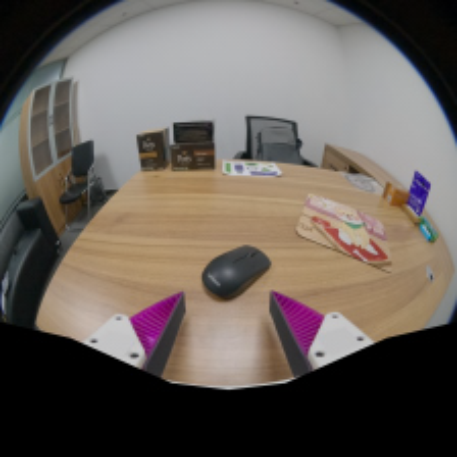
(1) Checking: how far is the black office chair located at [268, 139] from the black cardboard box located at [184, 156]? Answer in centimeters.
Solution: About 82.4 centimeters.
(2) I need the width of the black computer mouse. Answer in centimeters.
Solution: About 5.7 centimeters.
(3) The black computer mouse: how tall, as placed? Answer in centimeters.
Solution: About 3.0 centimeters.
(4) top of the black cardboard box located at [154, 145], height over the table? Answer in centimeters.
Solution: About 13.7 centimeters.
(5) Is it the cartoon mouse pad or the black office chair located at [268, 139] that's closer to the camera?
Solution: The cartoon mouse pad.
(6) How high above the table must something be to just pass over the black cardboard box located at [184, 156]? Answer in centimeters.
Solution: About 8.4 centimeters.
